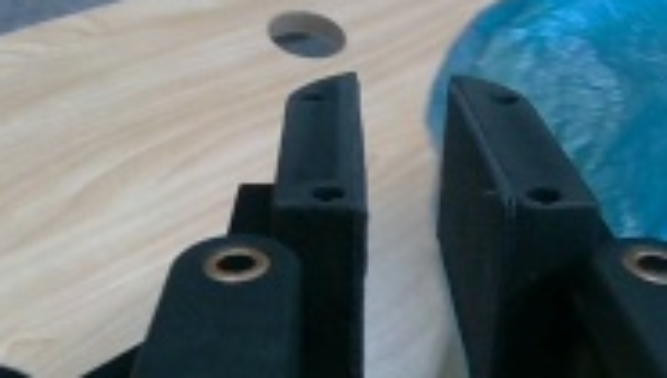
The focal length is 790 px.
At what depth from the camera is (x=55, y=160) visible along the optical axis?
0.38 meters

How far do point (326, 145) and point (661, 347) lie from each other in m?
0.04

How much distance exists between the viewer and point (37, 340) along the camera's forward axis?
314 mm

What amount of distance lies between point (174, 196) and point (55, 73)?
10.9 centimetres

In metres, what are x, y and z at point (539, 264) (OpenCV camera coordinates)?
(0.020, 0.007, 0.076)

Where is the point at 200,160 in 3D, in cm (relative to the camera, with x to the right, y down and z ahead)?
(-6.8, -1.5, 39.7)

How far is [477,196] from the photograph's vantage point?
0.08 m

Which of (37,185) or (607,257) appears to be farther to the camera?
(37,185)

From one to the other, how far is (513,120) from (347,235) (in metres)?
0.03

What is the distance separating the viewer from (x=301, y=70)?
0.46 m

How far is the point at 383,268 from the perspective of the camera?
370 mm

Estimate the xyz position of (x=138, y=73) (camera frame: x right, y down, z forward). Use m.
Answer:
(-0.109, -0.065, 0.434)

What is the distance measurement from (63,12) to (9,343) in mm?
1252

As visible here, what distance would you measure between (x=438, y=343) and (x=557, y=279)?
0.902 ft

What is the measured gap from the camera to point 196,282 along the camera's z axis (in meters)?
0.07

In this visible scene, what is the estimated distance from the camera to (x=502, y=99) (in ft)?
0.32

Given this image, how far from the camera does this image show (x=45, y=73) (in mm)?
420

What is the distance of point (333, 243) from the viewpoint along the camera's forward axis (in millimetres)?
79
